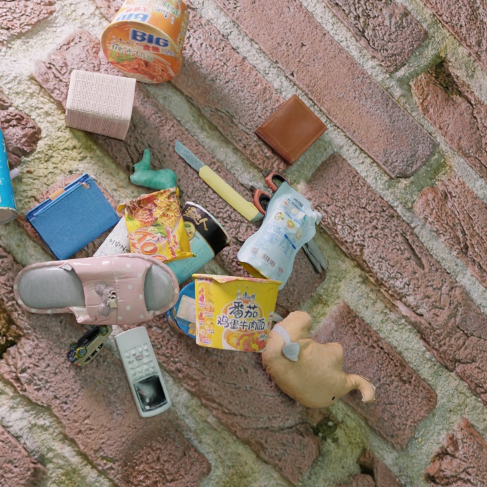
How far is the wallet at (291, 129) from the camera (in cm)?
123.0
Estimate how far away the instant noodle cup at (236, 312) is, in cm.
95.3
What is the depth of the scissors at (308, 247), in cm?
119.4
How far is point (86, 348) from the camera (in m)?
1.013
